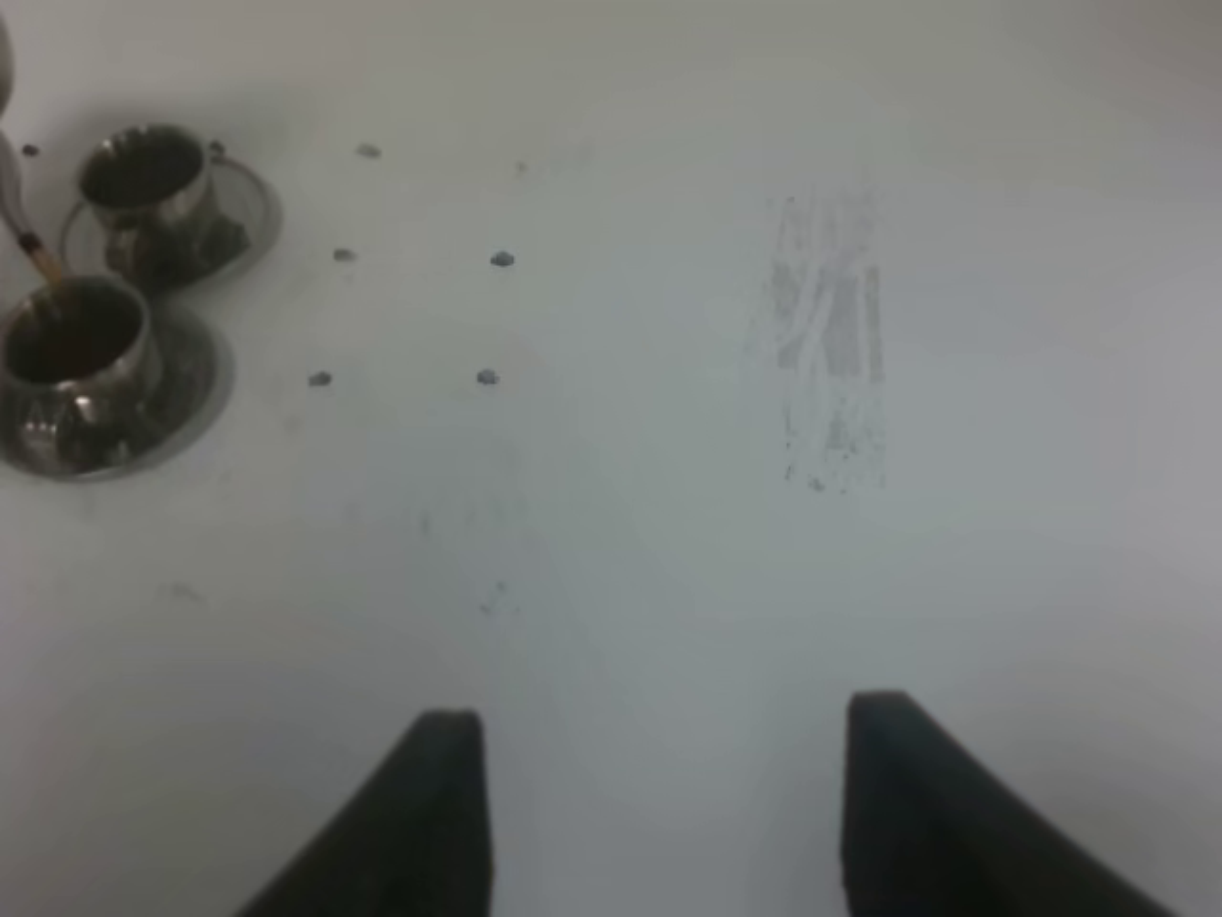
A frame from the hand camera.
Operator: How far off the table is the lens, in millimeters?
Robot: It's 349 mm up.
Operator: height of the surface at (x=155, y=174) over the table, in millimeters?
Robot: Its height is 29 mm.
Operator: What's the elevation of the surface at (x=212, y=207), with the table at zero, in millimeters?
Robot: It's 20 mm up.
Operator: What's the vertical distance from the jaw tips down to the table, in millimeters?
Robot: The drop is 235 mm.
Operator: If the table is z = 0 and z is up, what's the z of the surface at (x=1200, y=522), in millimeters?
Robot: It's 0 mm up.
